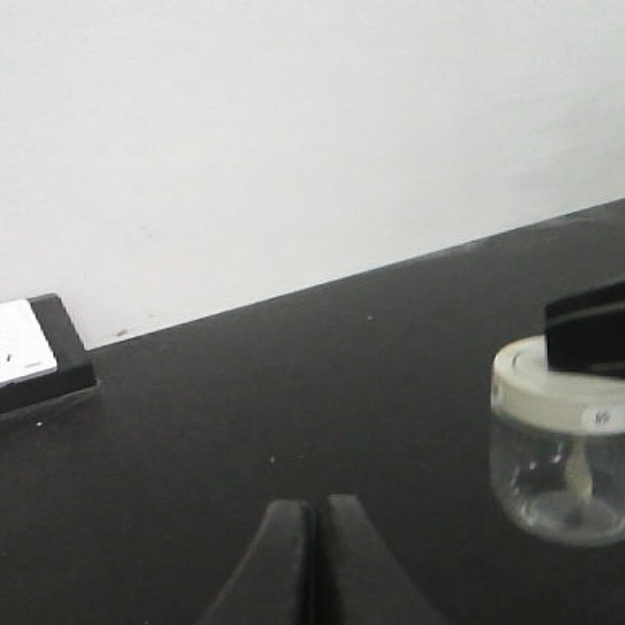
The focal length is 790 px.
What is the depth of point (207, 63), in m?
0.781
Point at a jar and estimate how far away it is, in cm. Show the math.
Pixel: (578, 440)
Edges: (572, 543), (582, 375)
Size in pixels = √((582 − 572)² + (543 − 375)²) = 168 px
Real size ≈ 7.2 cm
Distance = focal length × real size ÷ size in pixels = 790 × 7.2 ÷ 168 = 33.9 cm
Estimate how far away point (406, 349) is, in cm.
74.8
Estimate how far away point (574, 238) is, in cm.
102.0
